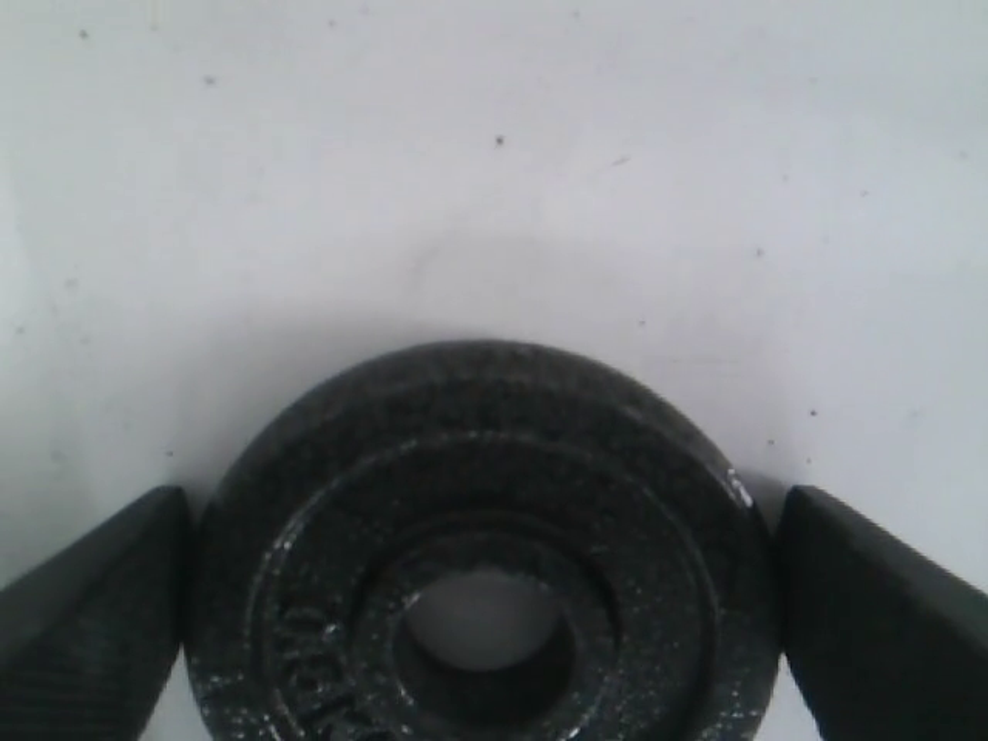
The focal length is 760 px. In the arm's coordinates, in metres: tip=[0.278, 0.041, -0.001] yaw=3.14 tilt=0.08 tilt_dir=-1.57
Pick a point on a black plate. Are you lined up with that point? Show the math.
Black plate: at (480, 465)
Spot straight below the gripper: (487, 536)
Gap right in the image ~ -0.001 m
Gap up in the image ~ 0.018 m
Image right, in the arm's axes = (cos(yaw), sin(yaw)) = (cos(3.14), sin(3.14)) = (-1.000, 0.002)
Image up, in the arm's axes = (-sin(yaw), cos(yaw)) = (-0.002, -1.000)
Move = gap right * image right + gap up * image up = -0.001 * (-1.000, 0.002) + 0.018 * (-0.002, -1.000) = (0.001, -0.018) m
Goal = tip + move = (0.278, 0.041) + (0.001, -0.018) = (0.279, 0.023) m
Length of the move = sqrt(0.001**2 + (-0.018)**2) = 0.018 m
Lined up (within 0.02 m)? 0.018 < 0.02, so yes
